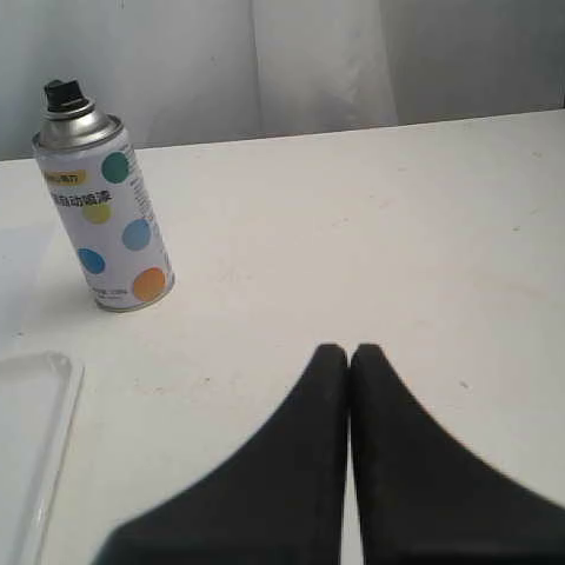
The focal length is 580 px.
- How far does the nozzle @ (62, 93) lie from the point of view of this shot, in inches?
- ~14.6 in
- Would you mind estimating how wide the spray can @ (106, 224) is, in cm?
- ~6.0 cm
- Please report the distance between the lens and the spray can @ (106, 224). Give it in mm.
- ~400 mm
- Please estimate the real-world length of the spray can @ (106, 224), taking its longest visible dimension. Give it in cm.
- ~17.1 cm
